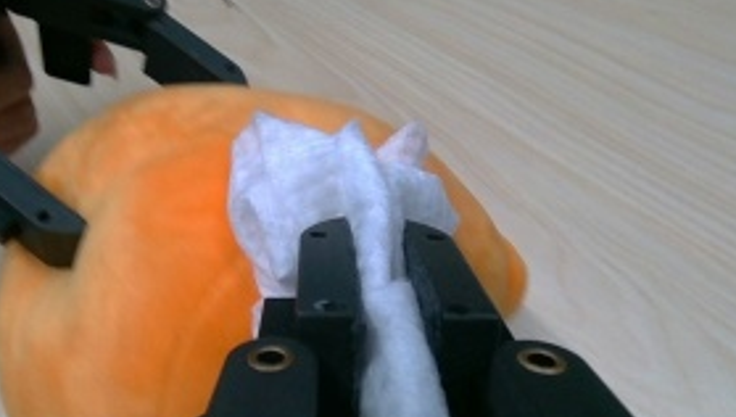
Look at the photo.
**Question:** Estimate the camera's range to the tissue at (323, 178). Answer in a sentence.
**Answer:** The image puts the tissue at (323, 178) at a depth of 11.1 centimetres.

**Question:** Check whether the distance from the camera to the plush at (138, 252) is below 20 centimetres.
**Answer:** Yes.

**Question:** Range to point (494, 215)? Answer in a sentence.
**Answer:** The image puts point (494, 215) at a depth of 23.4 centimetres.

**Question:** Which one's nearer, point (204, 54) or point (394, 46)? Answer in a sentence.
**Answer:** In the depth comparison of point (204, 54) and point (394, 46), the closer one is point (204, 54).

**Question:** Of point (127, 151) and point (716, 394), which is a longer way from the camera? Answer in a sentence.
**Answer:** Between point (127, 151) and point (716, 394), the greater distance from the camera belongs to point (716, 394).

**Question:** If I'm looking through this camera, how far away is point (381, 27)? Answer in a sentence.
**Answer:** Point (381, 27) has a depth from the camera of 33.9 centimetres.

